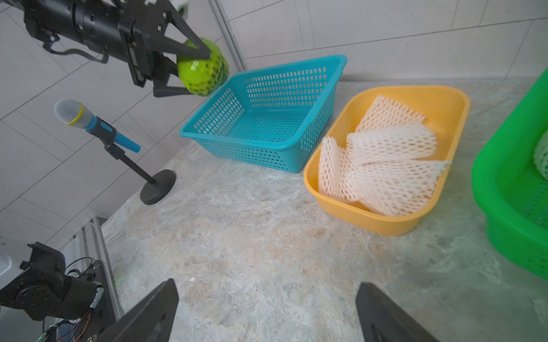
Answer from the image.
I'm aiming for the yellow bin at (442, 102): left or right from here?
Right
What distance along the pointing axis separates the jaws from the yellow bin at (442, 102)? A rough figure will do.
26 cm
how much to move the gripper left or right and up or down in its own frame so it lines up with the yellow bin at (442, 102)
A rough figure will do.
27 cm to the right / 6 cm up
